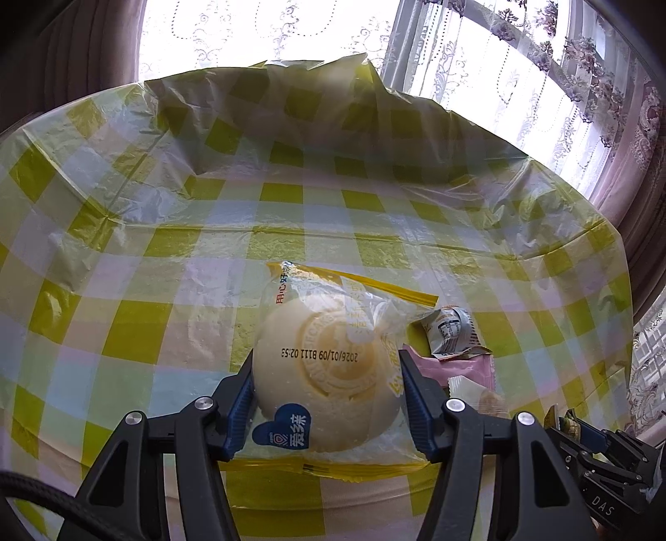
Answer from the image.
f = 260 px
### Which of these is closer to the viewer: the spot at (199, 232) or the round pale bun at (321, 333)?
(A) the round pale bun at (321, 333)
(B) the spot at (199, 232)
A

### I'd like the distance from the camera to the spot at (436, 293).
(A) 0.245 m
(B) 0.131 m
A

### At what distance from the camera does the spot at (219, 251) appear?
(A) 0.231 m
(B) 0.425 m
A

